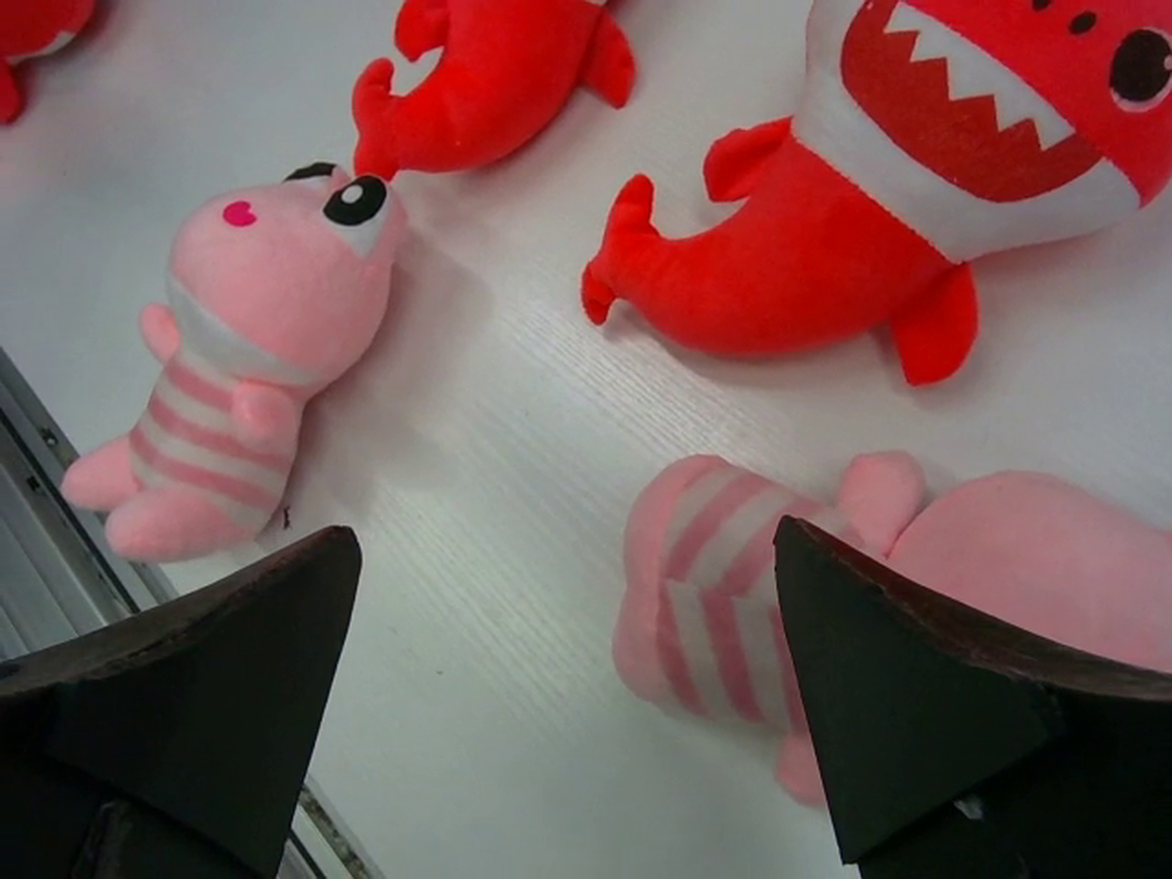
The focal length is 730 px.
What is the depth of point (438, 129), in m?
0.328
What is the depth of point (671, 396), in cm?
31.6
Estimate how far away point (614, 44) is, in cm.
34.5
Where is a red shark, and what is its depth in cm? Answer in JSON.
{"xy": [515, 59], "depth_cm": 32.1}
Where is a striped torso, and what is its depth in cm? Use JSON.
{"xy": [185, 447], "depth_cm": 30.9}
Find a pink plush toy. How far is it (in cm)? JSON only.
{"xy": [279, 282], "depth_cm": 29.2}
